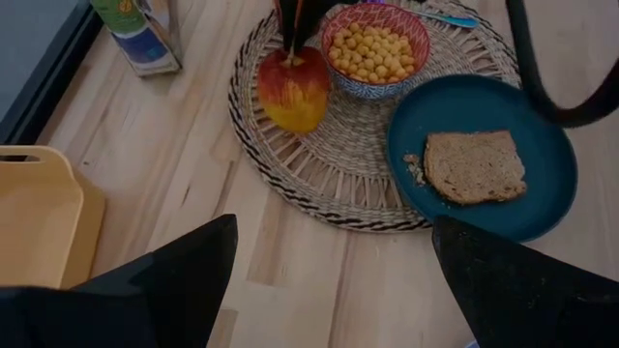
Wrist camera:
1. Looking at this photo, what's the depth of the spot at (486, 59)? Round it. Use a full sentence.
From where the picture was taken, the spot at (486, 59) is about 41 cm away.
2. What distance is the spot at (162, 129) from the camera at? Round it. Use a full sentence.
The camera is separated from the spot at (162, 129) by 37 cm.
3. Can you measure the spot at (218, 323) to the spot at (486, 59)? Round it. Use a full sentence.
Going straight from the spot at (218, 323) to the spot at (486, 59) covers 45 cm.
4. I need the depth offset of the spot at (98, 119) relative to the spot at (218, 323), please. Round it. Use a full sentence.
The camera's distance to the spot at (98, 119) is greater than its distance to the spot at (218, 323) by 8 cm.
